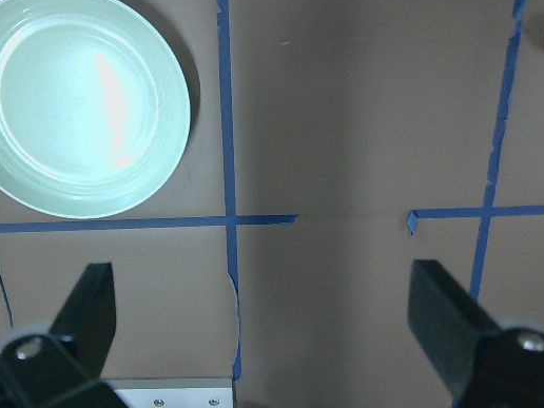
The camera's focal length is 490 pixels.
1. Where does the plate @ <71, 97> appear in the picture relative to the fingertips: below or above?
In the picture, the plate @ <71, 97> is above the fingertips.
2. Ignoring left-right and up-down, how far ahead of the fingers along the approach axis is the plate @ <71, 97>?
Still 27.3 cm.
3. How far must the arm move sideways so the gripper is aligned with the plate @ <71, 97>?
15.0 cm left.
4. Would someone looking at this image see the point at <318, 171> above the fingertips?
Yes.
